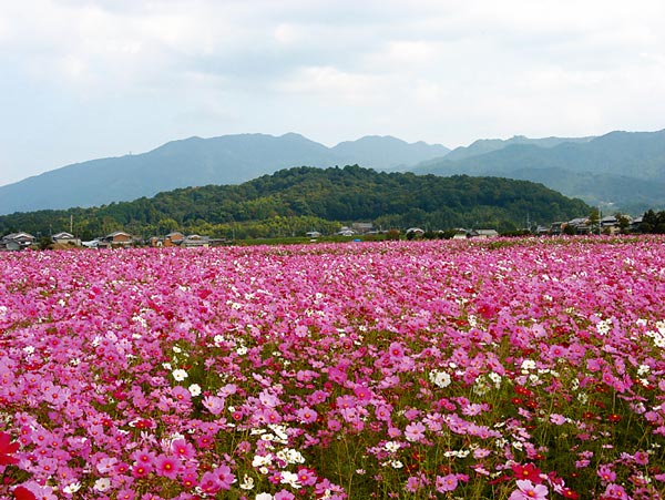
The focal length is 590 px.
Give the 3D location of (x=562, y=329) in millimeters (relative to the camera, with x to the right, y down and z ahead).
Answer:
(1966, 682, 5012)

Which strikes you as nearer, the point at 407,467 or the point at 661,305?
the point at 407,467

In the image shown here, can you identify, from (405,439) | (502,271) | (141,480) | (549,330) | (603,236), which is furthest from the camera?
(603,236)

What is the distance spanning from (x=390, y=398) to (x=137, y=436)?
5.57 ft

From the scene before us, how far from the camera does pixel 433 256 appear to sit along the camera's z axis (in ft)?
49.2

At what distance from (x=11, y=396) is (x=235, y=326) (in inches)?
90.4

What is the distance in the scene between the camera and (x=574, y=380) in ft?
13.8

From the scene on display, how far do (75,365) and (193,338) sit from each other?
1.15 meters

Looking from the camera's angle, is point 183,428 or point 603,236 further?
point 603,236

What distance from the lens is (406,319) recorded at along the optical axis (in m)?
5.58

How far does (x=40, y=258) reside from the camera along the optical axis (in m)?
16.2

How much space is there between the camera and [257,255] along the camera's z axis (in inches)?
695

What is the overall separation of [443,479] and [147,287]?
5819 millimetres

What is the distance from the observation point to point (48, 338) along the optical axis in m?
4.68

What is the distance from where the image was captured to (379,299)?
674 centimetres

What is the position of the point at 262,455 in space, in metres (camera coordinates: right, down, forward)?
(-0.35, 1.03, 2.96)

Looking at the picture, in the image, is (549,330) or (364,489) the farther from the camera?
(549,330)

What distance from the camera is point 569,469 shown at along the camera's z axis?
3.67 m

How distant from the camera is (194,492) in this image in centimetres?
267

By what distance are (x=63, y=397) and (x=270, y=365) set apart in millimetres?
1721

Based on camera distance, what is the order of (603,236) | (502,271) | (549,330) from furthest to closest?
(603,236)
(502,271)
(549,330)

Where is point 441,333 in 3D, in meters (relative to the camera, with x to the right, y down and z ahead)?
(1.04, 0.79, 5.59)

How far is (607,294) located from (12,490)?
5.75 m
